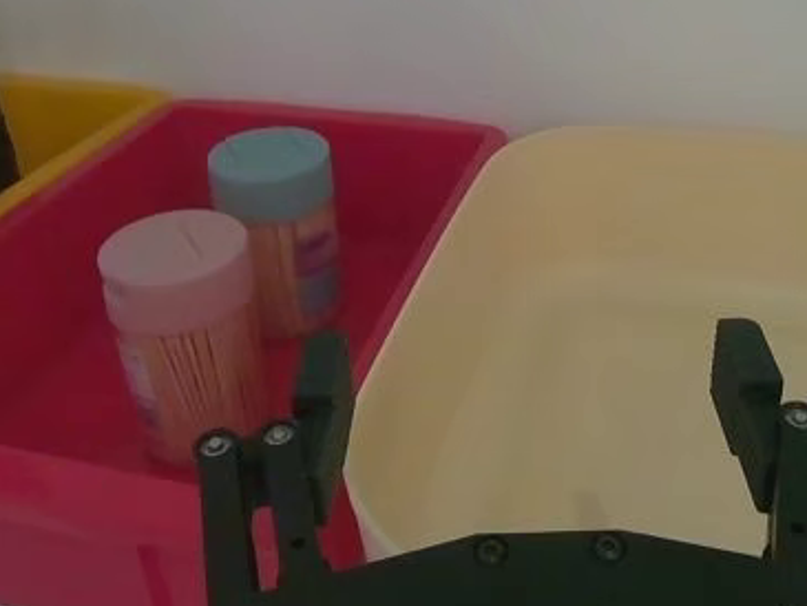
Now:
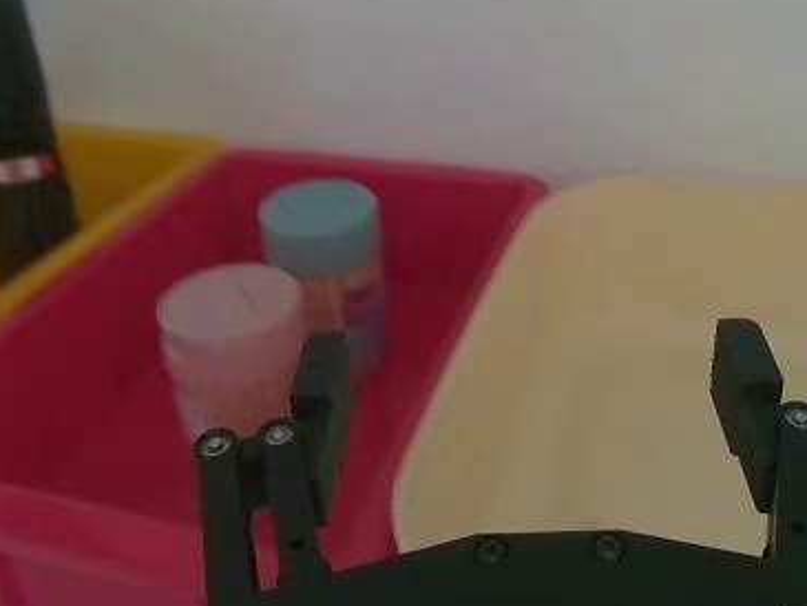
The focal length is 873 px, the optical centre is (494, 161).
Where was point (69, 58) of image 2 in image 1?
[8, 5]
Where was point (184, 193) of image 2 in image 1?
[129, 142]
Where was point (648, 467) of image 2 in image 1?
[608, 415]
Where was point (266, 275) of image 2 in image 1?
[213, 222]
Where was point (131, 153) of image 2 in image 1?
[75, 104]
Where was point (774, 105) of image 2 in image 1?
[736, 50]
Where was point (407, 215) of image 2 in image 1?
[363, 166]
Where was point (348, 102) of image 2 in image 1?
[301, 51]
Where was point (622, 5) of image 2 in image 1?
out of view
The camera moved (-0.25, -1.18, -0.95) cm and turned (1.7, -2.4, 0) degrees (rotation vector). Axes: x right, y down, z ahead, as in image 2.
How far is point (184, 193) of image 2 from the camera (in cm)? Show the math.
Match in image 1: (129, 142)
Lens distortion: small
Corrected for the turn = (129, 142) rotated by (-1.7, 2.4, 0) degrees = (171, 168)
Shift in y = 168 - 193 = -25 px
Pixels from centre = 168 - 161 = 7 px
Depth = (focal length * move down - pixels from centre * move ahead) / shift = (873 * (-1.18) - 7 * (-0.95)) / (-25) = (-1030.14 - (-6.65)) / (-25) = -1023.49 / (-25) = 40.9 cm
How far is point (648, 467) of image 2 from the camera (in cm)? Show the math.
Match in image 1: (608, 415)
Lens distortion: small
Corrected for the turn = (608, 415) rotated by (-1.7, 2.4, 0) degrees = (647, 445)
Shift in y = 445 - 467 = -22 px
Pixels from centre = 445 - 161 = 284 px
Depth = (focal length * move down - pixels from centre * move ahead) / shift = (873 * (-1.18) - 284 * (-0.95)) / (-22) = (-1030.14 - (-269.8)) / (-22) = -760.34 / (-22) = 34.6 cm
